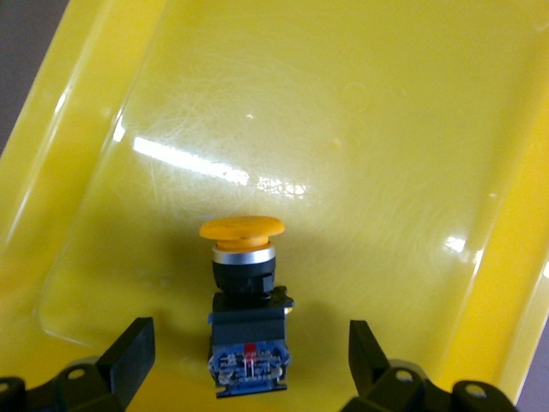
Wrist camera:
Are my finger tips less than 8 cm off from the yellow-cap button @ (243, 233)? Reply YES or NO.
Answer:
YES
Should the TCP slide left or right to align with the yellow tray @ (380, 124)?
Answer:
right
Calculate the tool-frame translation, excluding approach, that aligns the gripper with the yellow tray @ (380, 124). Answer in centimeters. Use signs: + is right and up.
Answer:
(6.9, 10.3)
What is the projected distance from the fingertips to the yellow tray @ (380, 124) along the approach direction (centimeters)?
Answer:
3.2
